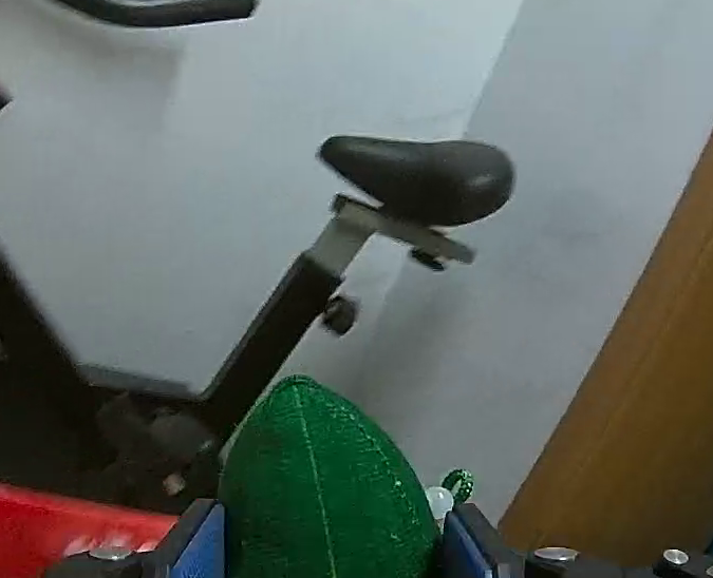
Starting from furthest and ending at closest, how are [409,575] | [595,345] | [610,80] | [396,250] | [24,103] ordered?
1. [396,250]
2. [24,103]
3. [610,80]
4. [595,345]
5. [409,575]

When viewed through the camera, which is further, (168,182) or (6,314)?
(168,182)

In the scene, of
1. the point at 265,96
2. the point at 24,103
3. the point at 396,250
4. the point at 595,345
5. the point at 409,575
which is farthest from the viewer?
the point at 396,250

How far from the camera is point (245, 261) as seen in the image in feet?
4.166

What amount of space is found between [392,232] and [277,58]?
1.184ft

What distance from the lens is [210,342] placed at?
130.0 centimetres

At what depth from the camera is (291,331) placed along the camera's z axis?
1023 millimetres

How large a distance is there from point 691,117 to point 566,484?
436mm

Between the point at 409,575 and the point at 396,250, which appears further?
the point at 396,250

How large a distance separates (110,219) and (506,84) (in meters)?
0.658

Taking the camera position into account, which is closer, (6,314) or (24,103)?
(6,314)

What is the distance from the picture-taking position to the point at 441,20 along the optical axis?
1214mm

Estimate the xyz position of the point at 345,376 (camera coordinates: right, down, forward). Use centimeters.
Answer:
(-1.9, 15.6, 141.6)

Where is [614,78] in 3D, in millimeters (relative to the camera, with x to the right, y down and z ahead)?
(337, -279, 973)

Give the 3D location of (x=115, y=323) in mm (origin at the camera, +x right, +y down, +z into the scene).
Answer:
(-390, 53, 1237)

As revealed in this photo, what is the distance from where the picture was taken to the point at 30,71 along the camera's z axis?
1.065 metres

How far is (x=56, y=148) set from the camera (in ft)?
3.658

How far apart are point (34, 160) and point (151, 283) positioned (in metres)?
0.273

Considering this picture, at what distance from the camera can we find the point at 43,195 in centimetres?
113.2

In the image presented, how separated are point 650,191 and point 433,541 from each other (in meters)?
0.800

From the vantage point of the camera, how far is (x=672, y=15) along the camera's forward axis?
2.918 ft

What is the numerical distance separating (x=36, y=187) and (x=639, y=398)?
35.22 inches

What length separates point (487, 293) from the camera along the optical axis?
1.111m
